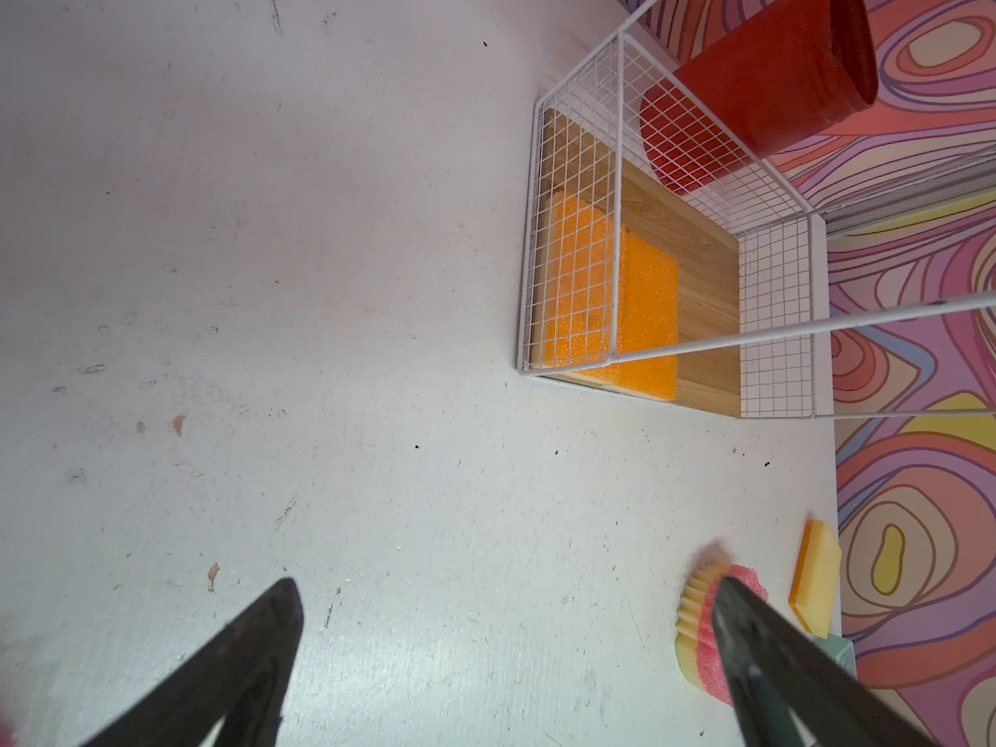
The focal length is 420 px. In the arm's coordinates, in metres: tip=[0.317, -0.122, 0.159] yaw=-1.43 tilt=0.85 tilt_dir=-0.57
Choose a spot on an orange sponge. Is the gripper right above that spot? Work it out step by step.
Orange sponge: pixel (562, 325)
Going straight down, the gripper lands at: (326, 509)
Error right in the picture ~ 0.131 m
Error up in the picture ~ 0.101 m
Picture right, in the arm's axes = (cos(yaw), sin(yaw)) = (cos(-1.43), sin(-1.43)) = (0.140, -0.990)
Picture up, in the arm's axes = (-sin(yaw), cos(yaw)) = (0.990, 0.140)
Move = error right * picture right + error up * picture up = 0.131 * (0.140, -0.990) + 0.101 * (0.990, 0.140) = (0.118, -0.116) m
New position = tip + move = (0.317, -0.122) + (0.118, -0.116) = (0.435, -0.238) m
Length of the move = sqrt(0.118**2 + (-0.116)**2) = 0.165 m
Lined up (within 0.02 m)? 0.165 >= 0.02, so no
